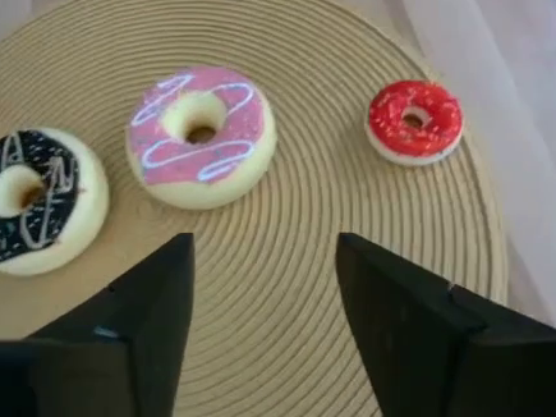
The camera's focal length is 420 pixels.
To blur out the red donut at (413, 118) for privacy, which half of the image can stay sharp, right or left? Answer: left
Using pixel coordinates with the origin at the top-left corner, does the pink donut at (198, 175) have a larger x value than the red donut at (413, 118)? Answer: no
